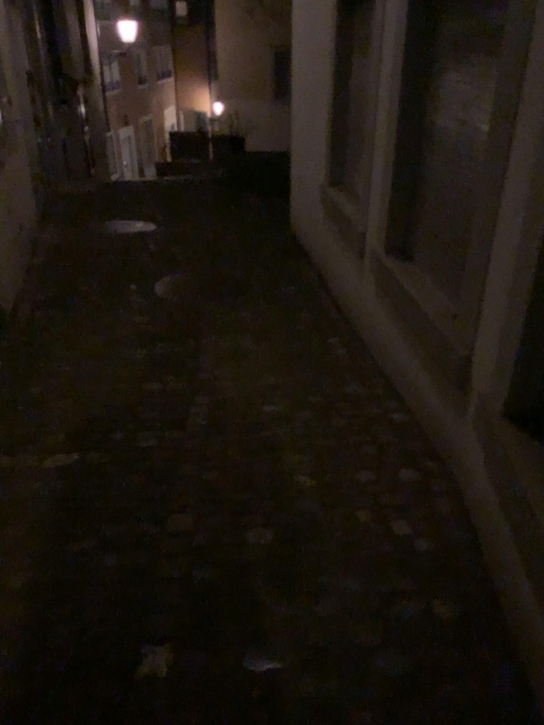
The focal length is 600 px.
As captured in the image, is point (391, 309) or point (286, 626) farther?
point (391, 309)

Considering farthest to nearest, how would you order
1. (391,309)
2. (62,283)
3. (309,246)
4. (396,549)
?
1. (309,246)
2. (62,283)
3. (391,309)
4. (396,549)

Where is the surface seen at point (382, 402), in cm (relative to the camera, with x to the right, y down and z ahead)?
(51, 22, 275)

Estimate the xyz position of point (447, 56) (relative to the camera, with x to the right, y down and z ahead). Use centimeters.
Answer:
(68, -114, 228)

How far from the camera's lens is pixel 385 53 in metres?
2.76

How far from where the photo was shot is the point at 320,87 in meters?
4.15

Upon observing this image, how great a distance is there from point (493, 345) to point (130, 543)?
50.7 inches

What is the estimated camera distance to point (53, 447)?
2424 mm

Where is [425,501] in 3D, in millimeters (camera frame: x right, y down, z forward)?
(535, 509, 2066)

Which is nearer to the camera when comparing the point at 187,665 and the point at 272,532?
the point at 187,665

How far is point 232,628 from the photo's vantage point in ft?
5.26

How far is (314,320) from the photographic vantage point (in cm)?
374

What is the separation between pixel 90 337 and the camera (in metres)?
3.50

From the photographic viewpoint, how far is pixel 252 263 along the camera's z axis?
4961 millimetres

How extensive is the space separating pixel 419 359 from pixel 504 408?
88 centimetres

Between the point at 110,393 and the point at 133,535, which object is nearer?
the point at 133,535

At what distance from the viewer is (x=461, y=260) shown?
2.21 metres

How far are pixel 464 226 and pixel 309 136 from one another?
2.48 metres

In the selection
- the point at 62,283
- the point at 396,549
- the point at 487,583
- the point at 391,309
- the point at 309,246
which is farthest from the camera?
the point at 309,246

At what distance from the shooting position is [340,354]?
10.7ft

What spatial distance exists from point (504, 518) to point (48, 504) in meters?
1.50

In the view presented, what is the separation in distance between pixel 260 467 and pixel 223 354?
3.63ft

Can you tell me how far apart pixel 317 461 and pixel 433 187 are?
4.09 feet
